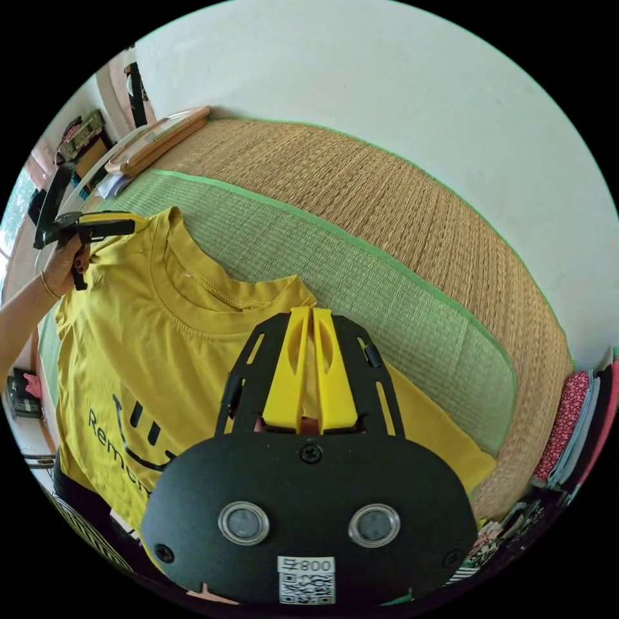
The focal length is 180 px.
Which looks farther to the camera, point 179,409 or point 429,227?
point 429,227

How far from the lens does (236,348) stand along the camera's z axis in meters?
0.210

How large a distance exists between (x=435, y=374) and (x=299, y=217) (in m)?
0.306

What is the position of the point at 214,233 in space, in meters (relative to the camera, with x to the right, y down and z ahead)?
(-0.155, -0.133, 0.248)

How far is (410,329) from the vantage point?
221mm

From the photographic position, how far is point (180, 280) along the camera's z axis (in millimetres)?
228

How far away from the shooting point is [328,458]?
44 millimetres

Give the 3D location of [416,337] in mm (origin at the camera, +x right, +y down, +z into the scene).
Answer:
(144, 29, 219)

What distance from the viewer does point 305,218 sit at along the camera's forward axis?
25.4cm

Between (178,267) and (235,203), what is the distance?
144mm

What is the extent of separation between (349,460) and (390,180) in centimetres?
42.9

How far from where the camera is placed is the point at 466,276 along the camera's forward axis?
24.6 cm

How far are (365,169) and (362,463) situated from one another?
43.6 cm

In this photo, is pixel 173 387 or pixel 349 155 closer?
pixel 173 387

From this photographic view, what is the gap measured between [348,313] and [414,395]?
0.141m

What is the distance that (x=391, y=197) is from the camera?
0.274 metres

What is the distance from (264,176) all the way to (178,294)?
26.6 cm

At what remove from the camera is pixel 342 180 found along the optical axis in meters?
0.279

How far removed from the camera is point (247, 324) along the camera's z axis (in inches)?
8.51

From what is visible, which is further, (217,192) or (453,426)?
(217,192)

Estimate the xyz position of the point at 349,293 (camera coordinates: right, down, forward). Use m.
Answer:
(0.050, -0.029, 0.230)
